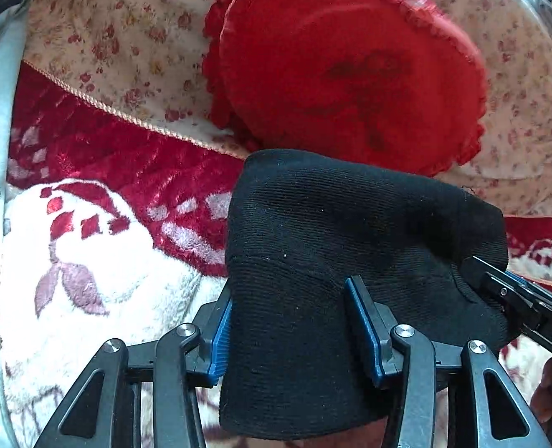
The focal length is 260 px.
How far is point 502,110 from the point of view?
0.359 m

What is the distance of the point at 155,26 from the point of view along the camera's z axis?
0.269 m

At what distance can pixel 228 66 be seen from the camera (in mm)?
241

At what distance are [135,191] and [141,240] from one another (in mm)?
57

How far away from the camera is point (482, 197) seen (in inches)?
16.83

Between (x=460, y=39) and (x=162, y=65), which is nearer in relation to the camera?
(x=460, y=39)

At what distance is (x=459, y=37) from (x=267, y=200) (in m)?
0.328

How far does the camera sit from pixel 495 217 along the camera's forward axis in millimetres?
133

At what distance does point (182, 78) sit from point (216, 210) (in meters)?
0.247

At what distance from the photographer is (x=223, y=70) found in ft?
0.809

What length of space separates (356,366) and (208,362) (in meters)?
0.055

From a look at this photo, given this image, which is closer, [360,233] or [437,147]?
[360,233]

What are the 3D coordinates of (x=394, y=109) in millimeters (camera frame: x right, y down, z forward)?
(134, -131, 251)

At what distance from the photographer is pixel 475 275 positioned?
0.122 metres

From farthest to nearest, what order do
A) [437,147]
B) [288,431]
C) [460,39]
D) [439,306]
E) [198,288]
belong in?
[437,147]
[460,39]
[198,288]
[439,306]
[288,431]

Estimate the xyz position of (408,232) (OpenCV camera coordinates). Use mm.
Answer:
(72, 5, 127)

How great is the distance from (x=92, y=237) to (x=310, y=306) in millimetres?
182

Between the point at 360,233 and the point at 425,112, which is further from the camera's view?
the point at 425,112

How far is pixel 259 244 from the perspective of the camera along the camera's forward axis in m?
0.109

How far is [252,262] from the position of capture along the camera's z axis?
0.104 meters

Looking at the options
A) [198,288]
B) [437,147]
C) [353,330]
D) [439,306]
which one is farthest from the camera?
[437,147]

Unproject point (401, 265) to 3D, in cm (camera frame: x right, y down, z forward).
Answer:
(6.7, 2.2, 12.5)

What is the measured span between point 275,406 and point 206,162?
225 millimetres
